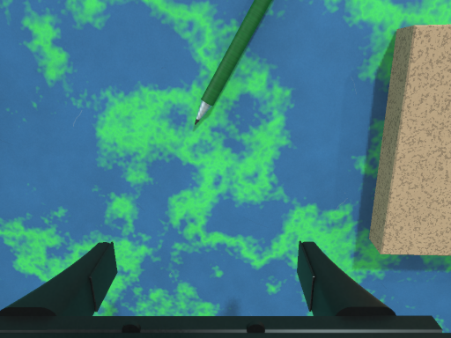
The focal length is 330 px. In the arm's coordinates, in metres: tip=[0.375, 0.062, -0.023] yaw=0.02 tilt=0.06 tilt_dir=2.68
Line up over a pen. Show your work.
Pen: pixel (232, 55)
Going straight down, the gripper lands at: (220, 190)
Gap right in the image ≈ 0.010 m
Gap up in the image ≈ 0.084 m
Image right, in the arm's axes = (cos(yaw), sin(yaw)) = (cos(0.02), sin(0.02)) = (1.000, 0.020)
Image up, in the arm's axes = (-sin(yaw), cos(yaw)) = (-0.020, 1.000)
Move = gap right * image right + gap up * image up = 0.010 * (1.000, 0.020) + 0.084 * (-0.020, 1.000) = (0.008, 0.084) m
Goal = tip + move = (0.375, 0.062) + (0.008, 0.084) = (0.383, 0.146) m
Length of the move = sqrt(0.008^2 + 0.084^2) = 0.084 m
Lined up before moving (within 0.02 m)? 0.084 >= 0.02, so no
